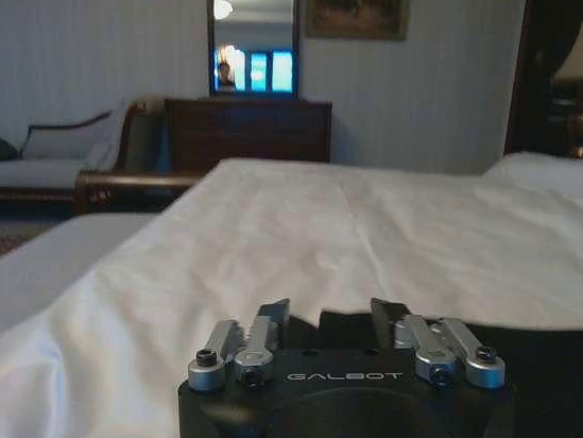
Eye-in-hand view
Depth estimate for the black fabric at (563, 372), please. Roughly 32.2 centimetres
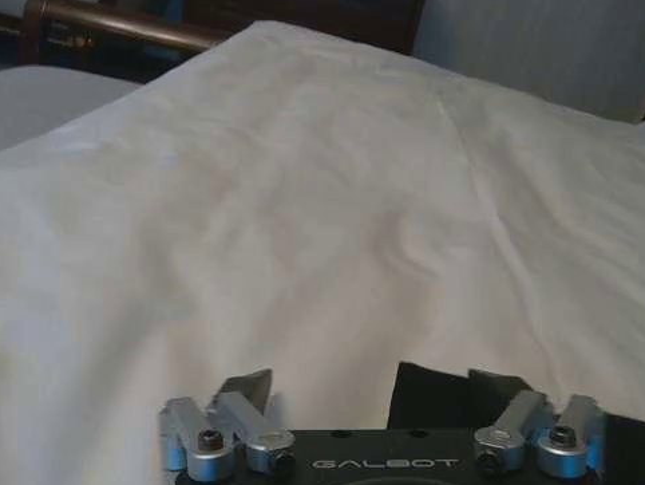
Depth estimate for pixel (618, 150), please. Roughly 81.9 centimetres
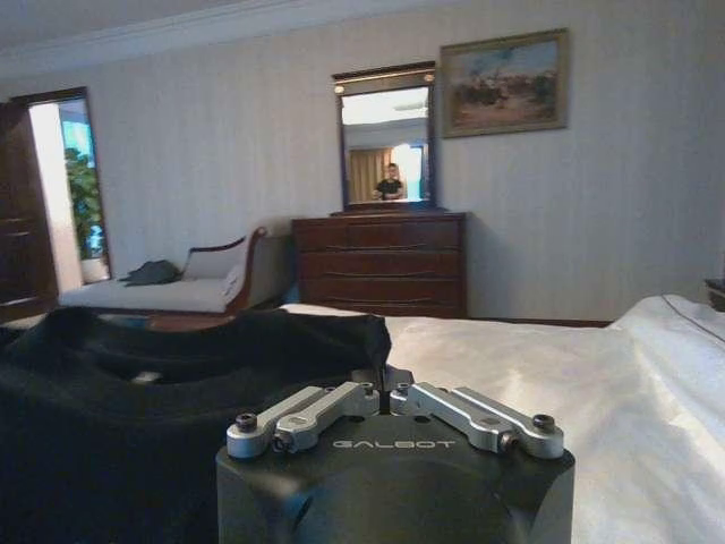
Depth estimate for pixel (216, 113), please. Roughly 359.1 centimetres
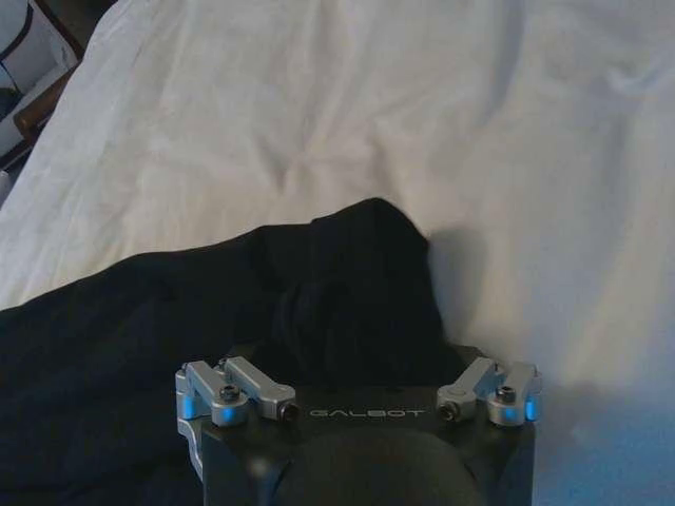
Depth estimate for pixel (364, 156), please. Roughly 31.4 centimetres
